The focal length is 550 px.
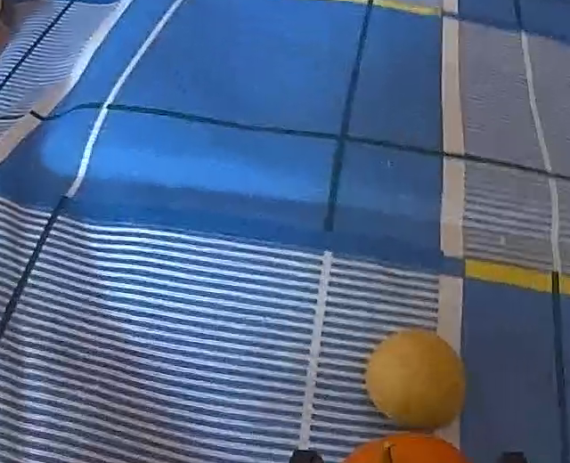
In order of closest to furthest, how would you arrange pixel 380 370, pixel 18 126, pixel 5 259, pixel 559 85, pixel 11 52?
1. pixel 380 370
2. pixel 5 259
3. pixel 18 126
4. pixel 559 85
5. pixel 11 52

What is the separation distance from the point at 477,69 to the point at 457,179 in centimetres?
7.4

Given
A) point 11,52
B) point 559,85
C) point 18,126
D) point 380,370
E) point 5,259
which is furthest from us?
point 11,52

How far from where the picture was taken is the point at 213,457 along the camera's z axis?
0.138 metres

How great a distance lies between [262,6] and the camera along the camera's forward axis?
0.260 m

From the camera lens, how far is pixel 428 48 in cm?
24.2

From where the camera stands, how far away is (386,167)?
0.196 meters

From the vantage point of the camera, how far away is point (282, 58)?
0.765ft

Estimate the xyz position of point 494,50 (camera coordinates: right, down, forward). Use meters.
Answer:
(0.097, -0.092, 0.245)

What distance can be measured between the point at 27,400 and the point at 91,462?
2.6 centimetres

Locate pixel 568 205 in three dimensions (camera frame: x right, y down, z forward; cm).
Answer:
(10.6, -1.3, 18.8)

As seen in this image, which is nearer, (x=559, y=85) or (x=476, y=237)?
(x=476, y=237)

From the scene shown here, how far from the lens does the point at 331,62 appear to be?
23.3cm

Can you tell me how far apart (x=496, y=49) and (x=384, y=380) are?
18.6cm

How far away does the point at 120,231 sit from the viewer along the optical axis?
7.00 inches

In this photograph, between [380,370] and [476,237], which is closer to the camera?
[380,370]

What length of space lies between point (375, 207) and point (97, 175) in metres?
0.100

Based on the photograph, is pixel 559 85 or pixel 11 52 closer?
pixel 559 85

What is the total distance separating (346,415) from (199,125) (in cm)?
12.1

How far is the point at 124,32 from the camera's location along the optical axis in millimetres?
251

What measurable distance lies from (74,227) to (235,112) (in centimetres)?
7.5

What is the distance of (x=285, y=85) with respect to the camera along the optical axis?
22.2 cm

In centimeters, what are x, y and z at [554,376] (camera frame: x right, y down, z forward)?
(8.3, 4.4, 15.0)
